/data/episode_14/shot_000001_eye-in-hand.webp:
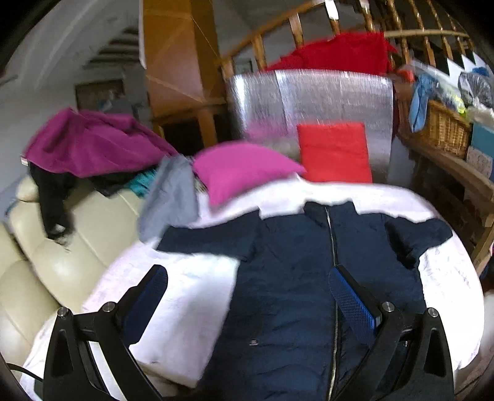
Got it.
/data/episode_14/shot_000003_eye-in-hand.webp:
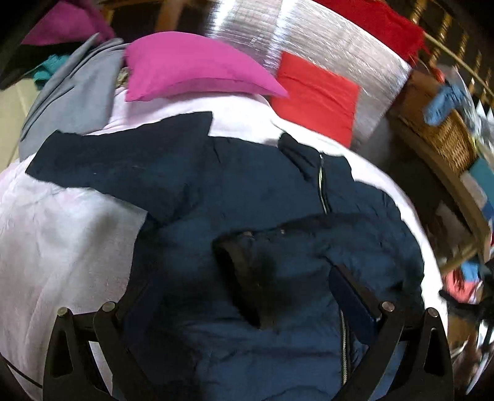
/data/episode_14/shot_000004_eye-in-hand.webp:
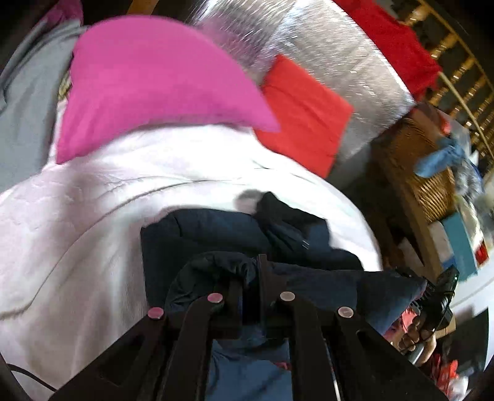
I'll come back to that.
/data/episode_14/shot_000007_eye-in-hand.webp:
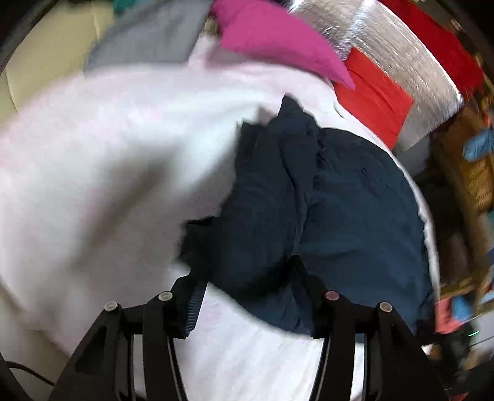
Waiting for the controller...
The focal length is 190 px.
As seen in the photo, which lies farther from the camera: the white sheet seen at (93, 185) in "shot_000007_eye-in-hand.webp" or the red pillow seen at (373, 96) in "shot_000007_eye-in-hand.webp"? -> Looking at the white sheet seen at (93, 185) in "shot_000007_eye-in-hand.webp" and the red pillow seen at (373, 96) in "shot_000007_eye-in-hand.webp", the one further back is the red pillow.
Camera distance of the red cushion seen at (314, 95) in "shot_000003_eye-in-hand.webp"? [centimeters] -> The red cushion seen at (314, 95) in "shot_000003_eye-in-hand.webp" appears at a camera distance of 63.4 centimetres.
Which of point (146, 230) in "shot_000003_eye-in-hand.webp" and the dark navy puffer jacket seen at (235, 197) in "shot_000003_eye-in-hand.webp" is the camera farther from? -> Between point (146, 230) in "shot_000003_eye-in-hand.webp" and the dark navy puffer jacket seen at (235, 197) in "shot_000003_eye-in-hand.webp", the object deeper in the scene is the dark navy puffer jacket seen at (235, 197) in "shot_000003_eye-in-hand.webp".
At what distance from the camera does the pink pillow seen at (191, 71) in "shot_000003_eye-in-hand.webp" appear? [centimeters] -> Seen from the camera, the pink pillow seen at (191, 71) in "shot_000003_eye-in-hand.webp" lies at a depth of 28.4 centimetres.
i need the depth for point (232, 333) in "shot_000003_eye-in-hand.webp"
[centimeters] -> The camera depth at point (232, 333) in "shot_000003_eye-in-hand.webp" is 14.6 centimetres.
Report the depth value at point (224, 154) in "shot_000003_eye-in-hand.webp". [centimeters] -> Measured from the camera, point (224, 154) in "shot_000003_eye-in-hand.webp" is 29.9 centimetres away.
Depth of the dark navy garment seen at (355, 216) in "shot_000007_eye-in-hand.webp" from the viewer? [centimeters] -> The camera is separated from the dark navy garment seen at (355, 216) in "shot_000007_eye-in-hand.webp" by 17.6 centimetres.
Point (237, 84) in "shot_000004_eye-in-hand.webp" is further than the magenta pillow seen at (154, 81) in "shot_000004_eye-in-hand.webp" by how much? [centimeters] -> The depth gap between the magenta pillow seen at (154, 81) in "shot_000004_eye-in-hand.webp" and the farther point (237, 84) in "shot_000004_eye-in-hand.webp" is 9.7 centimetres.
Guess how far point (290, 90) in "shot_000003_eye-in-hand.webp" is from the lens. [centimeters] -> Measured from the camera, point (290, 90) in "shot_000003_eye-in-hand.webp" is 62.3 centimetres away.
